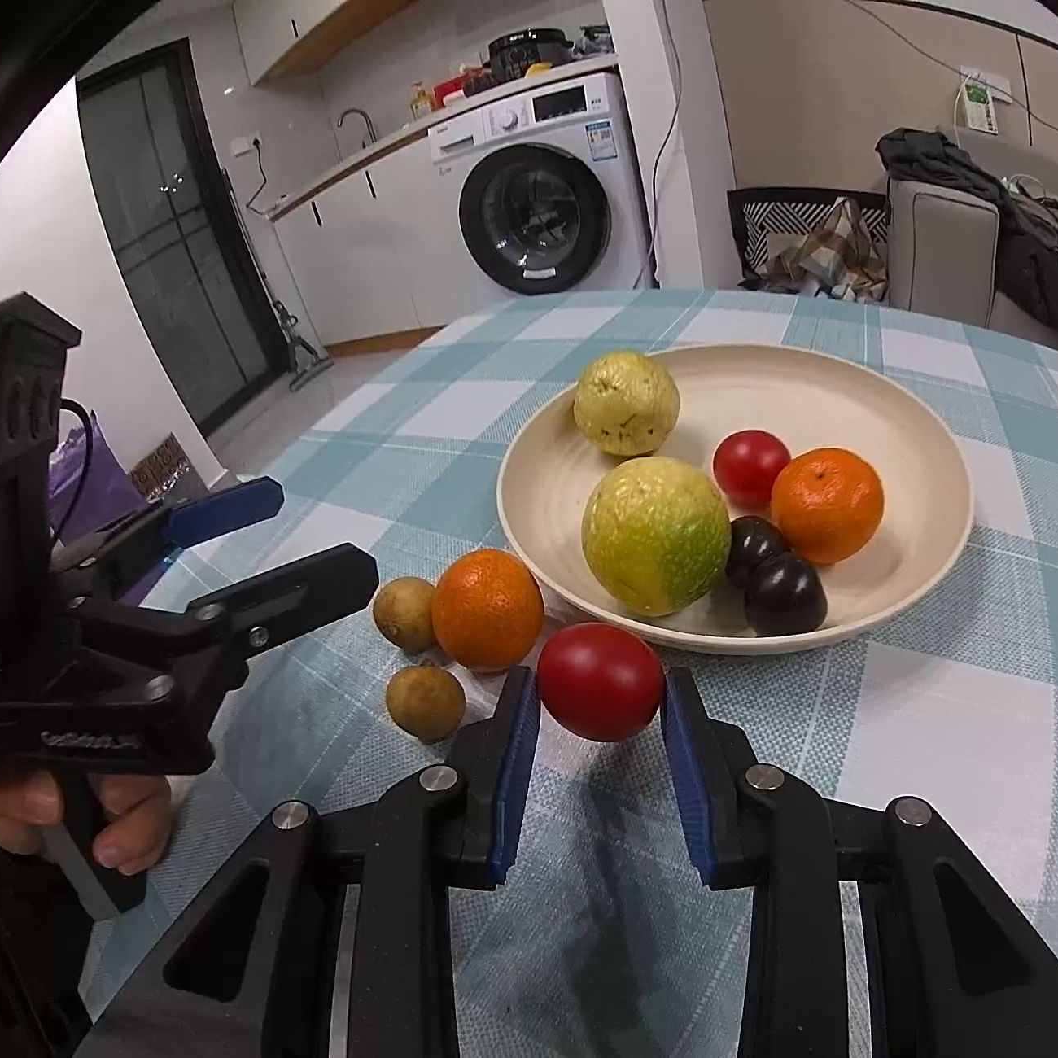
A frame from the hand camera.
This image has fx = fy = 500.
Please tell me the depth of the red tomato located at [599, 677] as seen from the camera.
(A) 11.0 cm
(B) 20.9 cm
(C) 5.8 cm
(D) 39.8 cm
A
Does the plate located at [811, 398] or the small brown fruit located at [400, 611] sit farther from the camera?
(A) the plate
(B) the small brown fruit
A
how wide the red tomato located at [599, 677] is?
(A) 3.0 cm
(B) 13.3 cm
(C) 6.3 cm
A
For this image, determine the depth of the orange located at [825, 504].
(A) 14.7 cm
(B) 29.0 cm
A
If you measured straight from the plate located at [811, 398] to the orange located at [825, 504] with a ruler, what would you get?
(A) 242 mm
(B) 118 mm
B
